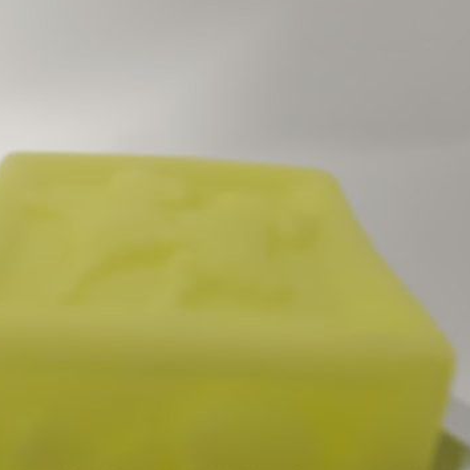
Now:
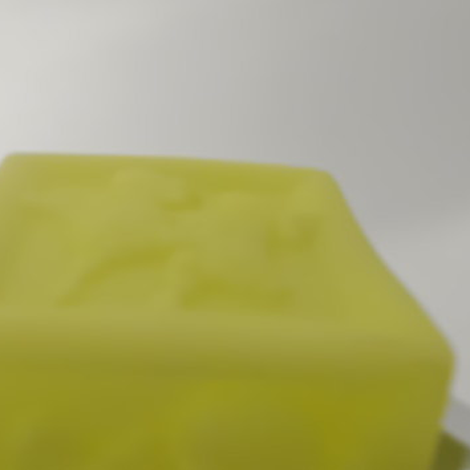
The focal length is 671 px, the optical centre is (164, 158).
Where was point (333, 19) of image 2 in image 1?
[449, 63]
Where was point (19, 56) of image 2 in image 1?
out of view
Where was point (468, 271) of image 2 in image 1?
out of view
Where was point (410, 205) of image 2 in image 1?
out of view
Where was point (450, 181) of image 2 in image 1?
out of view
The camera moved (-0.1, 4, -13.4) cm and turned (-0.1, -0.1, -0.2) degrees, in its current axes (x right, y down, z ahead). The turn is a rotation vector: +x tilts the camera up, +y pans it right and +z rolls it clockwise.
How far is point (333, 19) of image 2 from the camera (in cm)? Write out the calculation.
Match in image 1: (449, 63)
Lens distortion: small
Without the rotation = (449, 63) rotated by (0.1, 0.1, 0.2) degrees = (451, 63)
Parallax in x = 451 - 333 = 118 px
Pixels from centre = 451 - 164 = 287 px
Depth = (focal length * move right - pixels from centre * move ahead) / parallax = (671 * (-0.1) - 287 * (-13.4)) / 118 = (-67.1 - (-3845.8)) / 118 = 3778.7 / 118 = 32.0 cm
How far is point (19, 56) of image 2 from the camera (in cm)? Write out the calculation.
Match in image 1: out of view, so can't triangulate
Estimated depth ~ 32.8 cm
